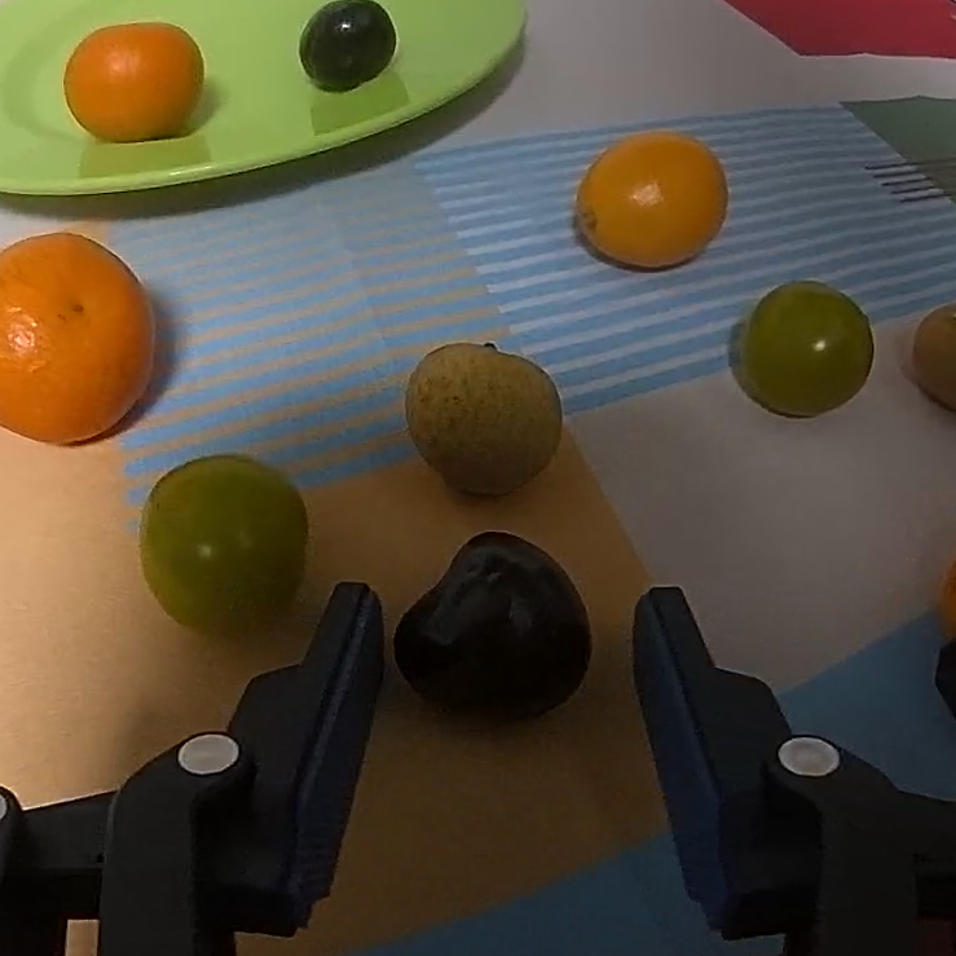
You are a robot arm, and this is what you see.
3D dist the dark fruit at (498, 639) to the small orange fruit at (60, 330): 9 cm
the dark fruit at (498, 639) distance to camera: 11 cm
